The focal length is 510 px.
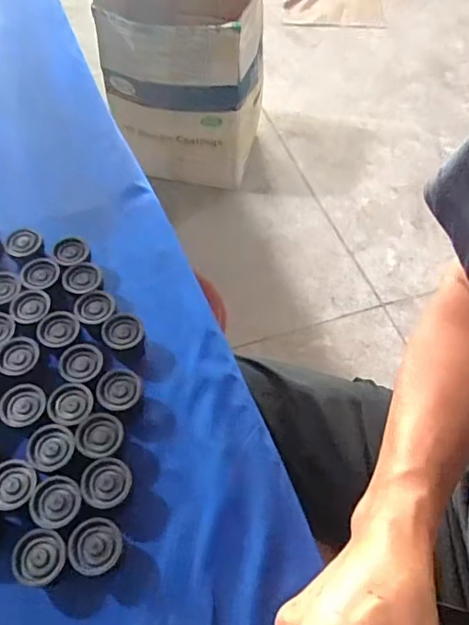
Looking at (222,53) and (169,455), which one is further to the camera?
(222,53)

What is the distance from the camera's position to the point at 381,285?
1350mm

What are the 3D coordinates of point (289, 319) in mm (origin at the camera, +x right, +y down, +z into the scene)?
(136, 18, 1289)

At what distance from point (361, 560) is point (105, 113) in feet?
1.861

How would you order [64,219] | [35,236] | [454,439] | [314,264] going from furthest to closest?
[314,264] → [64,219] → [35,236] → [454,439]

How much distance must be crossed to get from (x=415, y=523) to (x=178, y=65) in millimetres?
1136

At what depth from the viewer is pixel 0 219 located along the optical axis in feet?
1.732

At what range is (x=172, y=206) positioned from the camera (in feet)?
4.681

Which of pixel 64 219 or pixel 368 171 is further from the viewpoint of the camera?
pixel 368 171

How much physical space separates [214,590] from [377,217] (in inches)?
50.75

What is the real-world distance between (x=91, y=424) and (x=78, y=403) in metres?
0.023

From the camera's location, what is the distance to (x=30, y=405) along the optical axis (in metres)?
0.390

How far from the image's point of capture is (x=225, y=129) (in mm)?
1319

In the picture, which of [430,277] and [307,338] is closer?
[307,338]

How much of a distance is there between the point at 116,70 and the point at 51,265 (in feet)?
3.099

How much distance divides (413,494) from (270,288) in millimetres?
1032

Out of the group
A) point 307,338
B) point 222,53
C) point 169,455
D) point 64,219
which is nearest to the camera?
point 169,455

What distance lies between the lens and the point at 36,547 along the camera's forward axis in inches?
13.12

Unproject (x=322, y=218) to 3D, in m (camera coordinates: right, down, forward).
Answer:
(0.249, -0.265, 1.480)

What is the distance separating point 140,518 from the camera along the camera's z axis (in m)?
0.374

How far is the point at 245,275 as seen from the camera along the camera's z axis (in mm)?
1340

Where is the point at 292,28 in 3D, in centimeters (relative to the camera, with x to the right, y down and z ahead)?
(20.4, -101.3, 187.6)

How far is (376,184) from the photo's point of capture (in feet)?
5.038
